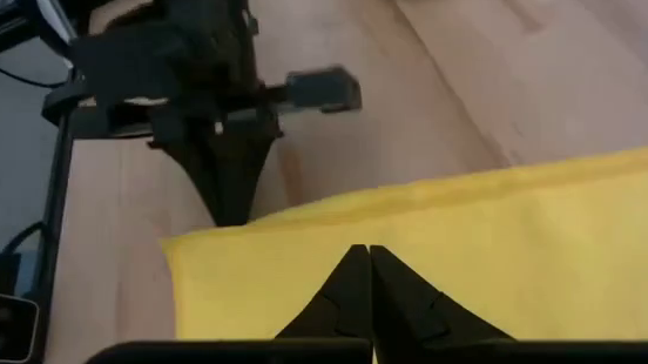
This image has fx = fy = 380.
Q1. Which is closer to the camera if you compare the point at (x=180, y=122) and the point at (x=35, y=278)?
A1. The point at (x=180, y=122).

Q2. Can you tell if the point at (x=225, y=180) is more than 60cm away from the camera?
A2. No.

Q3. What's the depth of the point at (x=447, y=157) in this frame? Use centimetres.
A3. 24.7cm.

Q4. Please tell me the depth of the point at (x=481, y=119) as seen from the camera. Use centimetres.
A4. 25.4cm.

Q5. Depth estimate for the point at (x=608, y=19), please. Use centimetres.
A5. 26.5cm.

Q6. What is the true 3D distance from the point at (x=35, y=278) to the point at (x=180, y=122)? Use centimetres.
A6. 17.9cm.

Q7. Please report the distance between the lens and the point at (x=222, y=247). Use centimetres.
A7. 26.2cm.

